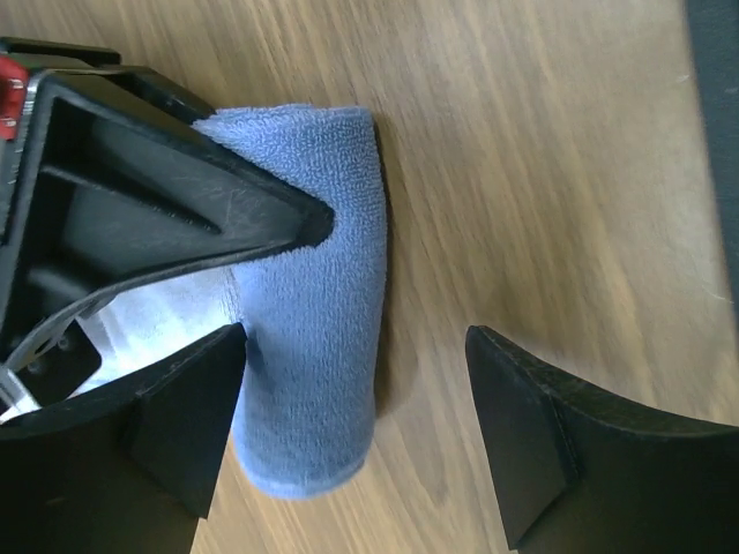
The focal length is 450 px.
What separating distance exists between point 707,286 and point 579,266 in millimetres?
34

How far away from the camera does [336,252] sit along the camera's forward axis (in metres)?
0.14

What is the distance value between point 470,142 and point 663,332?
8.3 centimetres

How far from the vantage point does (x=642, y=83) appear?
0.12 m

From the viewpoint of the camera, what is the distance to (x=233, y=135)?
0.13 meters

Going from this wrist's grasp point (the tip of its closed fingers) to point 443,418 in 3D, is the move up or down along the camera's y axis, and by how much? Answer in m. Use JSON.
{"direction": "down", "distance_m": 0.036}

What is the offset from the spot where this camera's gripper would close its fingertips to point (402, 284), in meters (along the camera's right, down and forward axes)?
(0.017, -0.016, 0.016)

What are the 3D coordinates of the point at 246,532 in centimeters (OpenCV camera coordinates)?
(-7.0, 13.9, 25.0)

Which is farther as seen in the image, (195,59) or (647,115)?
(195,59)

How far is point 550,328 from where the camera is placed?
149mm

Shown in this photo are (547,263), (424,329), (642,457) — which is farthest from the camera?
(424,329)

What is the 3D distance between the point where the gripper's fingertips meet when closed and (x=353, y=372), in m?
0.01

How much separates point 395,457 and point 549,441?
0.12m

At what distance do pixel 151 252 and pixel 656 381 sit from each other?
164 mm

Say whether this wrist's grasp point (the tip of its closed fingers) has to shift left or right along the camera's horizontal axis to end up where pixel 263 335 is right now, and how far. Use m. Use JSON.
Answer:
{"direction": "left", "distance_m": 0.030}

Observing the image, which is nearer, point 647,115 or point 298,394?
point 647,115

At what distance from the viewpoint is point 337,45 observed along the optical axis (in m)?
0.15

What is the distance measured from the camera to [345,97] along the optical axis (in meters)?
0.15

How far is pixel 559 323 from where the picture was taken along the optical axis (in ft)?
0.48

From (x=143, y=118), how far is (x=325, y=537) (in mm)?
205

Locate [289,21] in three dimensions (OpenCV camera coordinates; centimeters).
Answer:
(-2.8, -8.9, 15.2)

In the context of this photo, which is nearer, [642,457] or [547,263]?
[642,457]

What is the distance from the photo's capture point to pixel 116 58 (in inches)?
6.33

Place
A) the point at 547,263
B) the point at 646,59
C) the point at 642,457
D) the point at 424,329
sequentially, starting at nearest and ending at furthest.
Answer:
the point at 642,457
the point at 646,59
the point at 547,263
the point at 424,329

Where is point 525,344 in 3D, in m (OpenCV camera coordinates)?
(0.052, 0.021, 0.154)

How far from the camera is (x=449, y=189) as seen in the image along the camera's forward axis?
0.15 meters

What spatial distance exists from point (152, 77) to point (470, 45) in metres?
0.11
